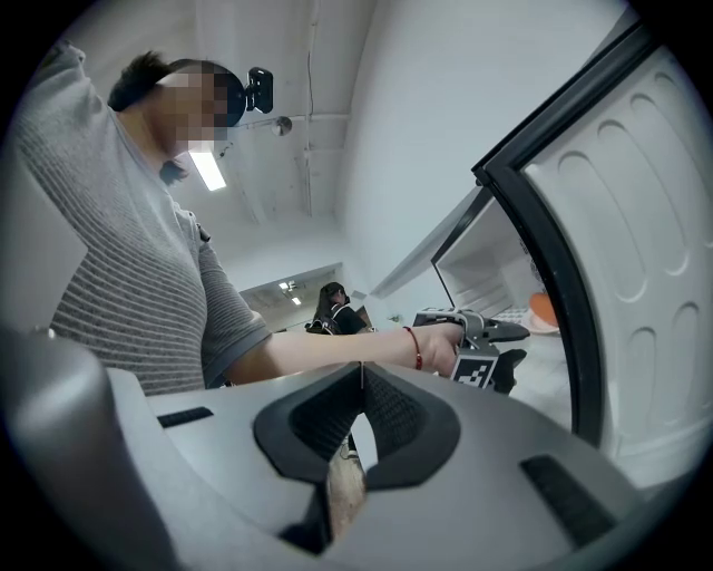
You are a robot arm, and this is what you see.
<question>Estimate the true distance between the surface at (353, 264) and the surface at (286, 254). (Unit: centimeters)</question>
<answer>104cm</answer>
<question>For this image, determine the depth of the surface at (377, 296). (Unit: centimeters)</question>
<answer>241cm</answer>
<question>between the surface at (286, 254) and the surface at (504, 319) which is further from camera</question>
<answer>The surface at (286, 254)</answer>
